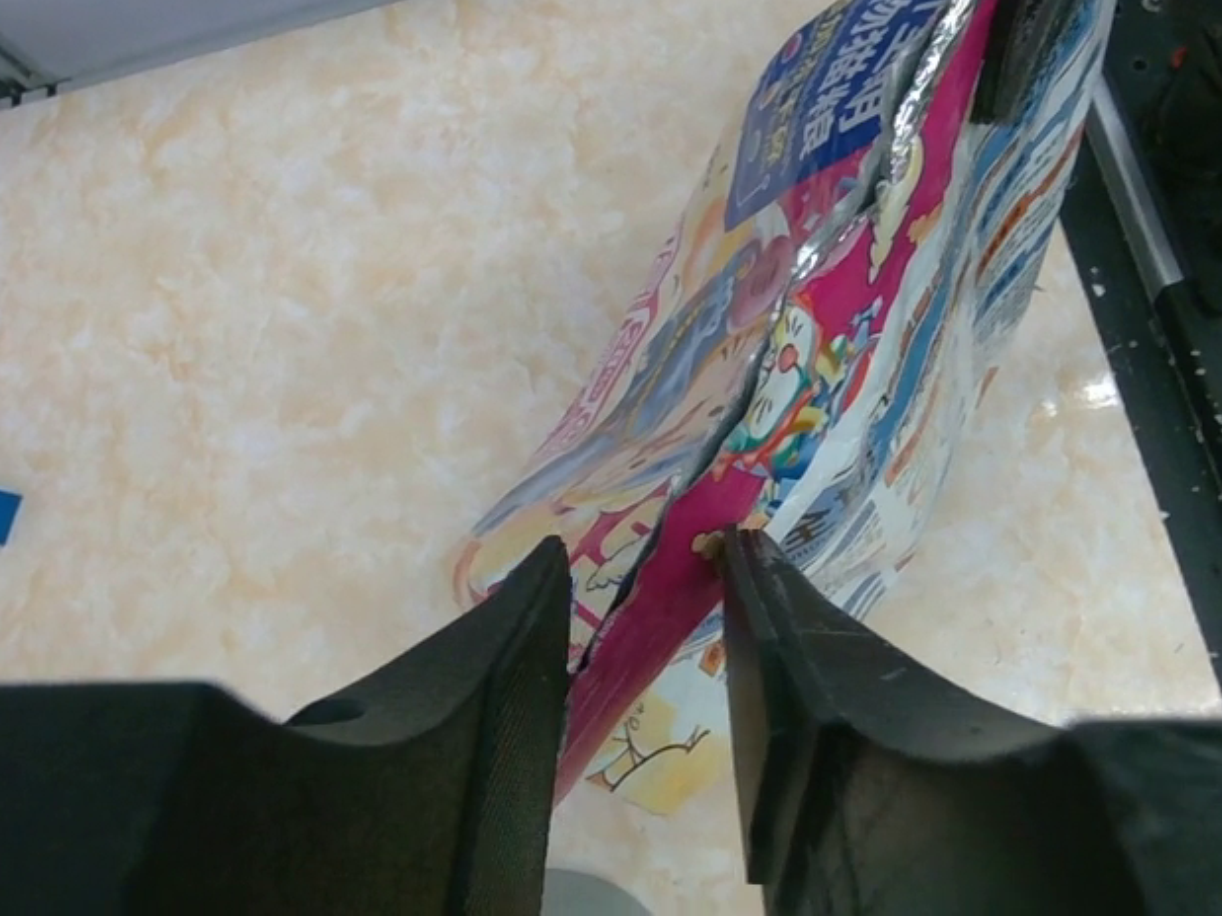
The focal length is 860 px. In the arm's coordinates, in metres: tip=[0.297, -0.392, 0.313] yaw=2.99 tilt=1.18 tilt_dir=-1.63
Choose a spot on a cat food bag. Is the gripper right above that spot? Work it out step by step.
Cat food bag: pixel (766, 413)
Spot straight below the gripper: (655, 553)
Error right in the picture ≈ 0.020 m
Error up in the picture ≈ 0.021 m
Picture right, in the arm's axes = (cos(yaw), sin(yaw)) = (cos(2.99), sin(2.99)) = (-0.989, 0.151)
Picture up, in the arm's axes = (-sin(yaw), cos(yaw)) = (-0.151, -0.989)
Move = error right × picture right + error up × picture up = 0.020 × (-0.989, 0.151) + 0.021 × (-0.151, -0.989) = (-0.023, -0.018) m
Goal = tip + move = (0.297, -0.392) + (-0.023, -0.018) = (0.274, -0.410) m
Distance to move = √((-0.023)² + (-0.018)²) = 0.029 m
Lined up (within 0.02 m)? 0.029 ≥ 0.02, so no
